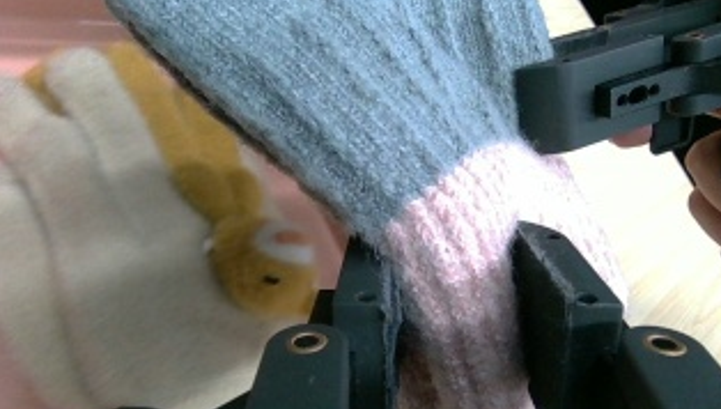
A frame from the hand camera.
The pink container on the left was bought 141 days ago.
Is the point at (683,201) further away from the camera than the point at (467,400)?
yes
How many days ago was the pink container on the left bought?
It was bought 141 days ago.
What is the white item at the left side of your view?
A knitted glove
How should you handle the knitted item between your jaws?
Grip it gently without snagging the yarn
What's the distance from my viewpoint to the pink cuff at (464,242) in inches?
Looks like 3.5 inches.
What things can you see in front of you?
I can see a blue and pink knitted item, a white glove with a yellow-brown animal figure, a pink container, dark gripper parts and some fingertips.
